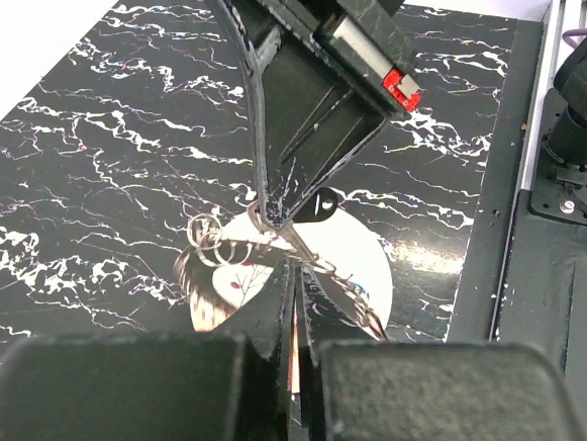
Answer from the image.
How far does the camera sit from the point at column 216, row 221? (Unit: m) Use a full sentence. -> The range from the camera to the point at column 216, row 221 is 0.475 m.
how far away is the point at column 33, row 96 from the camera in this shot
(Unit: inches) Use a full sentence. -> The point at column 33, row 96 is at a depth of 25.2 in.
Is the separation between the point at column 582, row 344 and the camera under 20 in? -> Yes
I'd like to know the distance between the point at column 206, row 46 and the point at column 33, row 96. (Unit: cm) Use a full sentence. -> The distance separating the point at column 206, row 46 and the point at column 33, row 96 is roughly 29.0 cm.
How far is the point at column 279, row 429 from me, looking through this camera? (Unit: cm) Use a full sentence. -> The point at column 279, row 429 lies at roughly 6.8 cm from the camera.
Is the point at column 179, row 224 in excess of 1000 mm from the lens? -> No
